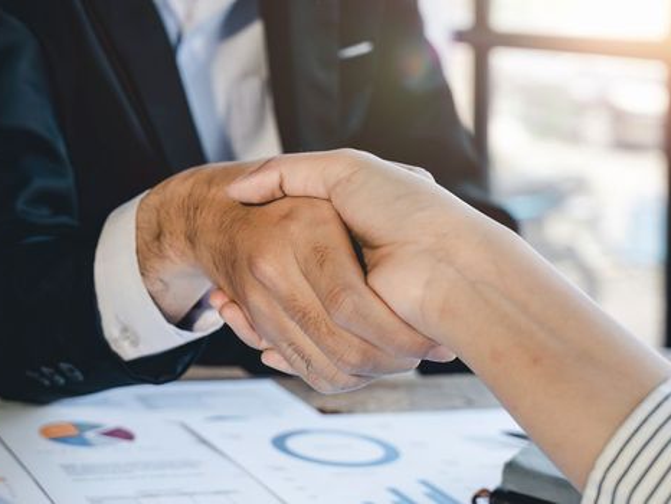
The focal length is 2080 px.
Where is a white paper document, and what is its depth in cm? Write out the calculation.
Position in the image: (200, 401)
Edges: (56, 403), (318, 412)
Apparent size = √((318 − 56)² + (412 − 403)²) = 262 px
True size ≈ 16.0 cm
Depth = focal length × true size ÷ apparent size = 2080 × 16.0 ÷ 262 = 127.0 cm
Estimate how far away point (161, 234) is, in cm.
114.7
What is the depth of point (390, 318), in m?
0.985
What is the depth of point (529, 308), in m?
0.923
